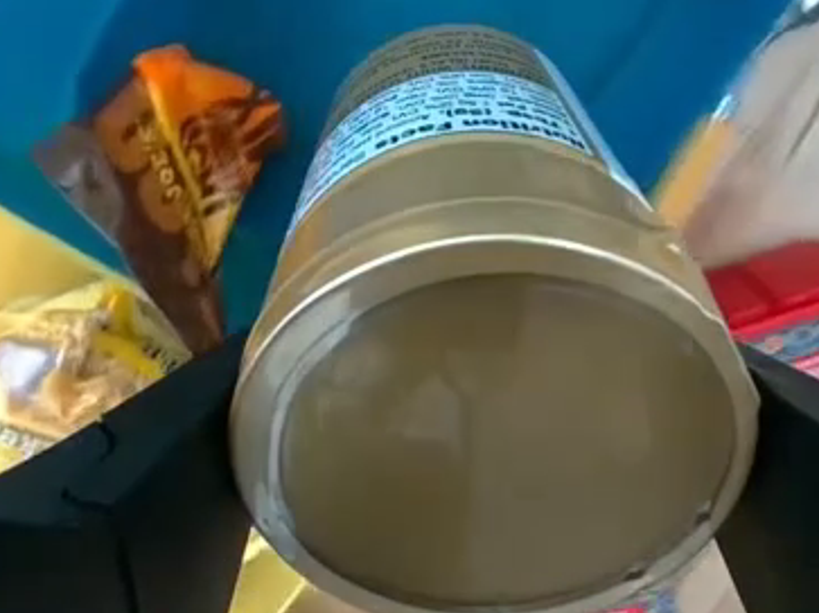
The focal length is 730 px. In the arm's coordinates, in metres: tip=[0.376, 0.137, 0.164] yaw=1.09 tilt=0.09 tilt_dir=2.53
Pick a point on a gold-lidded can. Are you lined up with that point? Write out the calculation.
Gold-lidded can: at (495, 345)
Spot straight below the gripper: (478, 355)
Offset right in the image ≈ -0.002 m
Offset up in the image ≈ 0.016 m
Image right, in the arm's axes = (cos(yaw), sin(yaw)) = (cos(1.09), sin(1.09)) = (0.462, 0.887)
Image up, in the arm's axes = (-sin(yaw), cos(yaw)) = (-0.887, 0.462)
Move = offset right × image right + offset up × image up = -0.002 × (0.462, 0.887) + 0.016 × (-0.887, 0.462) = (-0.015, 0.006) m
Goal = tip + move = (0.376, 0.137) + (-0.015, 0.006) = (0.361, 0.143) m
Distance to move = √((-0.015)² + 0.006²) = 0.016 m
Lined up (within 0.02 m)? 0.016 < 0.02, so yes
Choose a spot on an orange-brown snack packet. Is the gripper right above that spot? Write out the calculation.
Orange-brown snack packet: at (197, 154)
Spot straight below the gripper: (478, 355)
Offset right in the image ≈ -0.070 m
Offset up in the image ≈ 0.014 m
Image right, in the arm's axes = (cos(yaw), sin(yaw)) = (cos(1.09), sin(1.09)) = (0.462, 0.887)
Image up, in the arm's axes = (-sin(yaw), cos(yaw)) = (-0.887, 0.462)
Move = offset right × image right + offset up × image up = -0.070 × (0.462, 0.887) + 0.014 × (-0.887, 0.462) = (-0.045, -0.056) m
Goal = tip + move = (0.376, 0.137) + (-0.045, -0.056) = (0.331, 0.081) m
Distance to move = √((-0.045)² + (-0.056)²) = 0.072 m
Lined up (within 0.02 m)? 0.072 ≥ 0.02, so no
